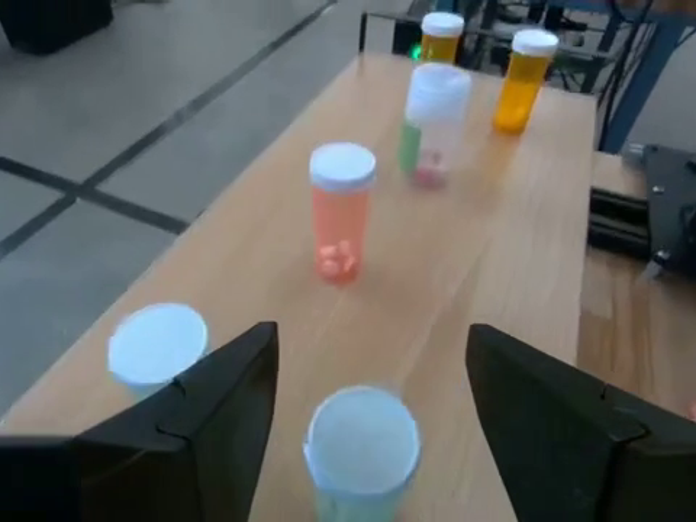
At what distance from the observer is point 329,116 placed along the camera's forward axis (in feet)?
1.060

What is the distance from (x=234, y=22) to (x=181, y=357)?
344.1 centimetres

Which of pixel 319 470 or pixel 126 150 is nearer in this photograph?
pixel 319 470

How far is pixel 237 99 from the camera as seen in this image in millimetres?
2369

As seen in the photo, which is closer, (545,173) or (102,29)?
(545,173)

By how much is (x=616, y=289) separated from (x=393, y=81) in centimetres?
26.8

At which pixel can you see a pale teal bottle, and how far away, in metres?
(363, 444), 0.105 metres

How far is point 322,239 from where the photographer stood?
209 mm

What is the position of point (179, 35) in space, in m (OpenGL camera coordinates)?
(-1.060, 1.413, -2.918)

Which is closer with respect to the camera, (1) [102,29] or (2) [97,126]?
(2) [97,126]

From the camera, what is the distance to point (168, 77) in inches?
98.49

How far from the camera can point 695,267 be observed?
416 millimetres

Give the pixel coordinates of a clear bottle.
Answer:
[431,123]

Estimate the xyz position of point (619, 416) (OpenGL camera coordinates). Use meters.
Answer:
(0.038, -0.022, -0.066)

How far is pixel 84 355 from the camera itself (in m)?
0.186

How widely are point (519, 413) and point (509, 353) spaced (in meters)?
0.011

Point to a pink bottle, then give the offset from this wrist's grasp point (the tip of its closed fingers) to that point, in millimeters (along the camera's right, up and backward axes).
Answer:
(340, 210), offset (-12, 41, -87)

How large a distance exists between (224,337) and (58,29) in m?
3.174

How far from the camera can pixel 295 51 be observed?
2.806m

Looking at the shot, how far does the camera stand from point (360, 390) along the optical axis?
11.3 cm
